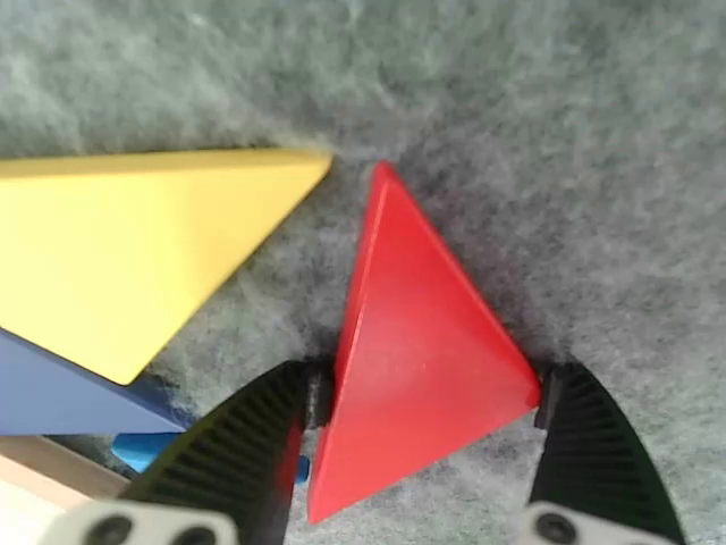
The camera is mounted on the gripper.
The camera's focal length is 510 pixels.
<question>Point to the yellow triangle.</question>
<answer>(125, 243)</answer>
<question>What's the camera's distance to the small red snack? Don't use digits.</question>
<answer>not visible</answer>
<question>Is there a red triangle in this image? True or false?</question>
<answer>true</answer>
